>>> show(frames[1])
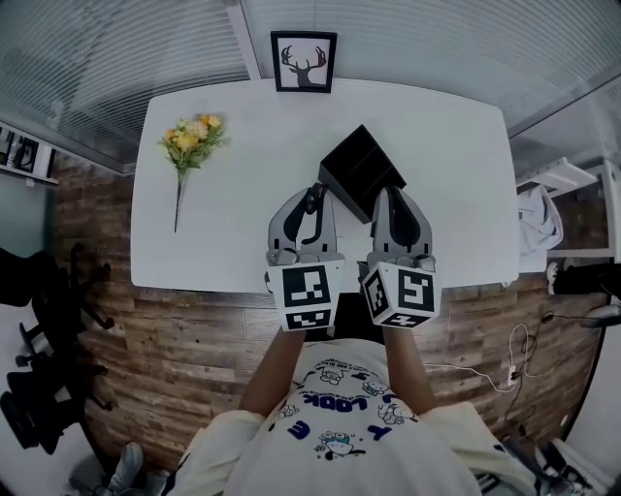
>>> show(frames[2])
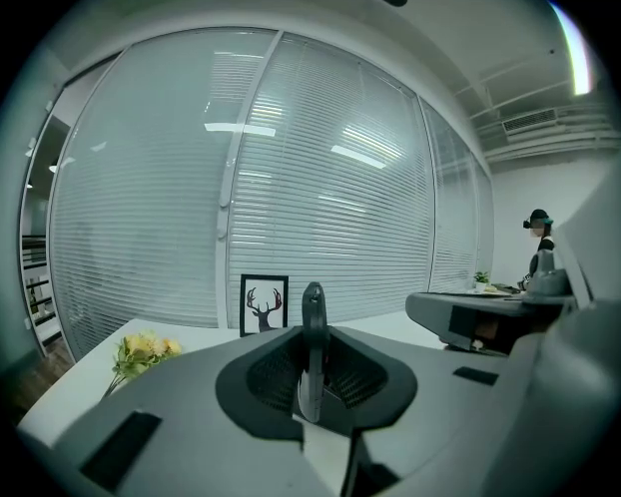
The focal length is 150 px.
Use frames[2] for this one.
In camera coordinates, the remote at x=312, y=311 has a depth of 9.4 cm.
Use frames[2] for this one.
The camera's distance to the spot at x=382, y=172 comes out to 65.6 cm.
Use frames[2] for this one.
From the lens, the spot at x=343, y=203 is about 58.9 cm away.
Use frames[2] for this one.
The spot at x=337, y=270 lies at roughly 59.2 cm from the camera.
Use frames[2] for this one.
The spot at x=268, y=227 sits 50.0 cm from the camera.
